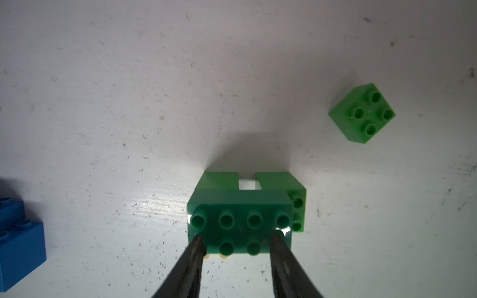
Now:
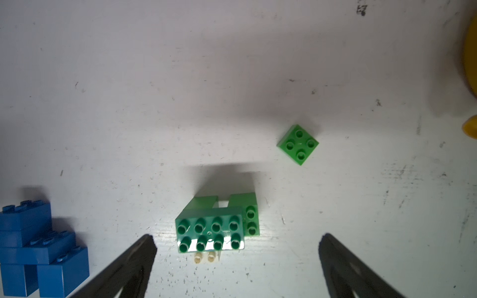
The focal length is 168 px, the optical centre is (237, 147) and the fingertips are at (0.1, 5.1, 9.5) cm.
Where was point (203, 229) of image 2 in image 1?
[234, 222]
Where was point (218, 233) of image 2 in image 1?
[257, 230]
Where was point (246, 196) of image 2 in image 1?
[282, 177]
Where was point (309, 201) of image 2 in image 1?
[355, 191]
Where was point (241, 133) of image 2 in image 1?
[283, 87]
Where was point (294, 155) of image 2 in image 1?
[359, 127]
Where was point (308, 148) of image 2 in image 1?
[381, 119]
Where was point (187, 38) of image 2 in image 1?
out of view
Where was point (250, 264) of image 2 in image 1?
[267, 261]
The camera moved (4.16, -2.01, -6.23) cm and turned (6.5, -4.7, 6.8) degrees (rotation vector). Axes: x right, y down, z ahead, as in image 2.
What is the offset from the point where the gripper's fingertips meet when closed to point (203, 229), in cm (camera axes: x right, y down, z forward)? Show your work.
In image 1: (234, 222)
Lens distortion: small
Corrected for the turn = (234, 222) rotated by (-6.5, 4.7, -6.8) degrees = (259, 246)
Shift in x = 259 − 203 = 56 px
Pixels from centre = 259 − 237 = 22 px
Depth = (focal length × move right − pixels from centre × move ahead) / shift = (168 × 4.16 − 22 × (-6.23)) / 56 = (698.88 − (-137.06)) / 56 = 835.94 / 56 = 14.9 cm
Right of the camera ≈ -3.0 cm
Down from the camera ≈ 6.8 cm
Offset = (right, down, depth) − fingertips = (-3.0, 6.8, 14.9) − (0.1, 5.1, 9.5) = (-3.1, 1.7, 5.4) cm
Would closing now pinch that exact spot? no
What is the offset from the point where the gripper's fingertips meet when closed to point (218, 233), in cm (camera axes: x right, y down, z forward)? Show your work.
In image 1: (257, 230)
Lens distortion: small
Corrected for the turn = (257, 230) rotated by (-6.5, 4.7, -6.8) degrees = (285, 253)
Shift in x = 285 − 218 = 67 px
Pixels from centre = 285 − 237 = 48 px
Depth = (focal length × move right − pixels from centre × move ahead) / shift = (168 × 4.16 − 48 × (-6.23)) / 67 = (698.88 − (-299.04)) / 67 = 997.92 / 67 = 14.9 cm
Right of the camera ≈ -1.7 cm
Down from the camera ≈ 7.2 cm
Offset = (right, down, depth) − fingertips = (-1.7, 7.2, 14.9) − (0.1, 5.1, 9.5) = (-1.8, 2.1, 5.4) cm
Would closing now pinch that exact spot? no
